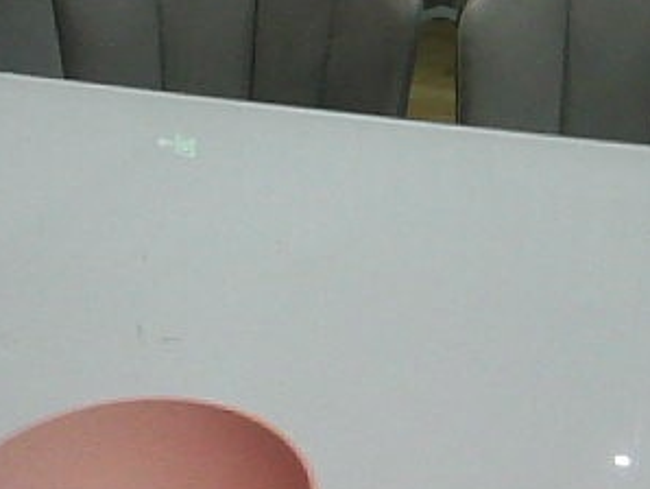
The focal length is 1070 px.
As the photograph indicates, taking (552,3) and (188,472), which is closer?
(188,472)

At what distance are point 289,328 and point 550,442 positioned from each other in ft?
0.551

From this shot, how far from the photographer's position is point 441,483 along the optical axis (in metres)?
0.487

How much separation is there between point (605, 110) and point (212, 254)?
73.4 centimetres

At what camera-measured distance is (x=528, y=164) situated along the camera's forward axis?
2.741ft

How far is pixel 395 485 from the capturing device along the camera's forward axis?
0.485m

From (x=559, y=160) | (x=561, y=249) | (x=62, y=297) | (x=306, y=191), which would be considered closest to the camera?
(x=62, y=297)

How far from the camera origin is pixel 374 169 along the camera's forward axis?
2.703 ft

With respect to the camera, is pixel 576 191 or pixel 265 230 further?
pixel 576 191

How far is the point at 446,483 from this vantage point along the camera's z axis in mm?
487

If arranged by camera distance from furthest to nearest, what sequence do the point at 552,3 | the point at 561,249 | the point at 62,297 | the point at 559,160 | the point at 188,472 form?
the point at 552,3 → the point at 559,160 → the point at 561,249 → the point at 62,297 → the point at 188,472

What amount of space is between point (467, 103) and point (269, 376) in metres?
0.740

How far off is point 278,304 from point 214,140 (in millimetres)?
271

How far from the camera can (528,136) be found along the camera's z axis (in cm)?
89.0

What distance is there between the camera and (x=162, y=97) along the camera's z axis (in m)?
0.969

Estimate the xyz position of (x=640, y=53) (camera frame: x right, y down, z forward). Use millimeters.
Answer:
(369, -223, 1264)

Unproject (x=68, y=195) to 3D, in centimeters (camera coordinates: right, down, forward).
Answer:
(-18.2, -3.4, 77.4)

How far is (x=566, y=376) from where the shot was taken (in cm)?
56.8

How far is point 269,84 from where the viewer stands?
1.436 m

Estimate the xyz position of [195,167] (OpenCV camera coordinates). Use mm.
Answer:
(-99, -59, 825)

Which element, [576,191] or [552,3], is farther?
[552,3]

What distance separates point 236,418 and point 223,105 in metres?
0.544

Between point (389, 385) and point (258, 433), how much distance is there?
141 mm
